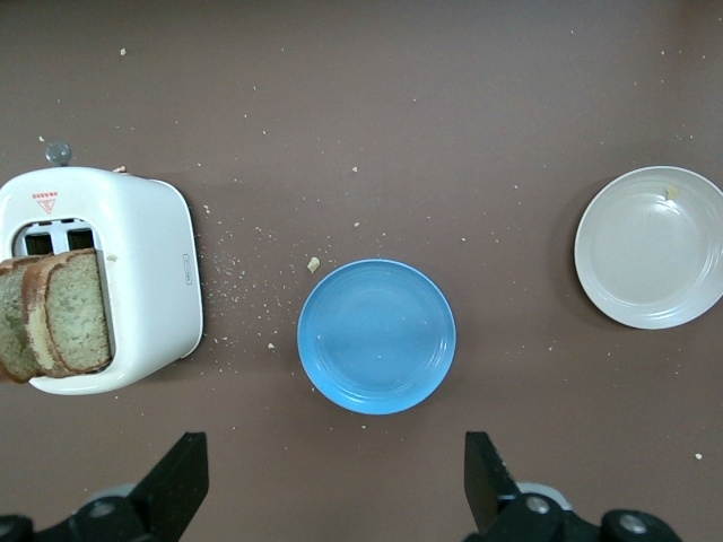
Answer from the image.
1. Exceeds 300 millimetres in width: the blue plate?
No.
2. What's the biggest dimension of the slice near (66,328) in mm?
105
